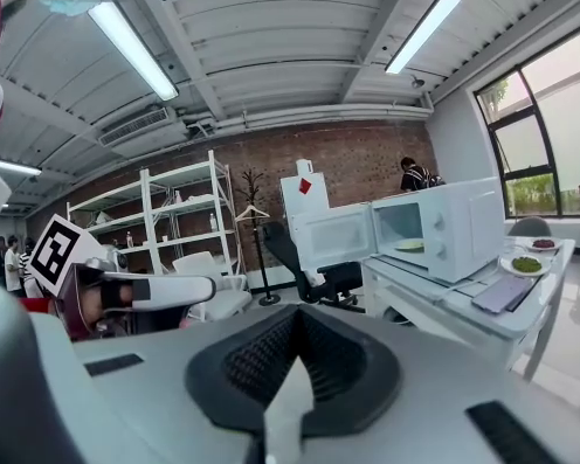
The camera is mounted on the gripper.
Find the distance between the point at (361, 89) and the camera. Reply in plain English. 6.6 feet, roughly.
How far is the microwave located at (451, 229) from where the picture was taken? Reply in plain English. Approximately 1.0 feet.
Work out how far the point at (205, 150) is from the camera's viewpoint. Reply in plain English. Around 7.7 feet.
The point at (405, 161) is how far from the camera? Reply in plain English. About 6.3 feet from the camera.
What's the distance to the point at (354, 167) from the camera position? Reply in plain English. 8.0 feet or so.
